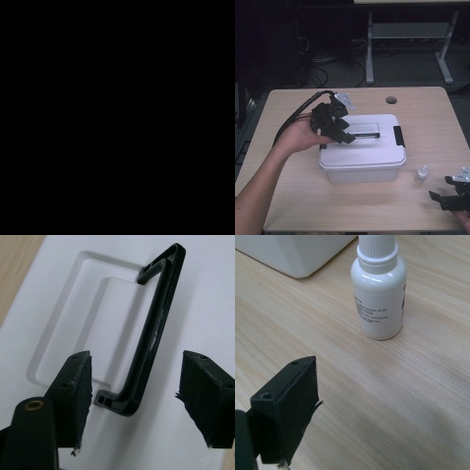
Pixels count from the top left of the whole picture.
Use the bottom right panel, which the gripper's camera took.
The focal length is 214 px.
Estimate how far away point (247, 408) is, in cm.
13.2
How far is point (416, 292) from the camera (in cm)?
17.3
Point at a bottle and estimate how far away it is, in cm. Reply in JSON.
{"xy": [380, 289], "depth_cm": 11.2}
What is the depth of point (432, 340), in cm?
15.0
